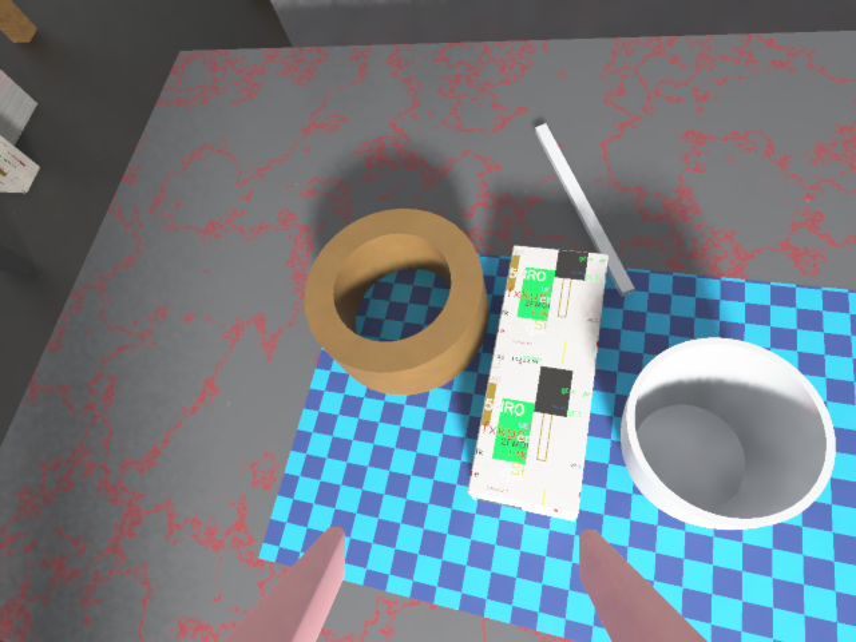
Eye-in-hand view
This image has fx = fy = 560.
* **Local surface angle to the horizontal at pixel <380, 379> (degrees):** 90 degrees
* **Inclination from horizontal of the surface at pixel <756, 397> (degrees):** 83 degrees
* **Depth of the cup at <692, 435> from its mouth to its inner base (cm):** 7.5 cm
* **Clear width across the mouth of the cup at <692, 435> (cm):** 8.0 cm
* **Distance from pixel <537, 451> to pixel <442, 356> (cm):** 7.6 cm
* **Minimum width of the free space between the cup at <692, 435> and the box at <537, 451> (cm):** 1.7 cm
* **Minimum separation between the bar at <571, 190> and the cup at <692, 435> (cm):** 7.1 cm
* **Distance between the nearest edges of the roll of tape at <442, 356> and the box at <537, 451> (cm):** 1.2 cm
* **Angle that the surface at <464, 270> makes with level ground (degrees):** 0 degrees
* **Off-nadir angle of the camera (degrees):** 26 degrees
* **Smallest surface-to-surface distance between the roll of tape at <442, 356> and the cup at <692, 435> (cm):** 9.7 cm
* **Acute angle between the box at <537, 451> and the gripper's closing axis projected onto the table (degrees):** 78 degrees
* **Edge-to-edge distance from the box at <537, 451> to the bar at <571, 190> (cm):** 0.7 cm
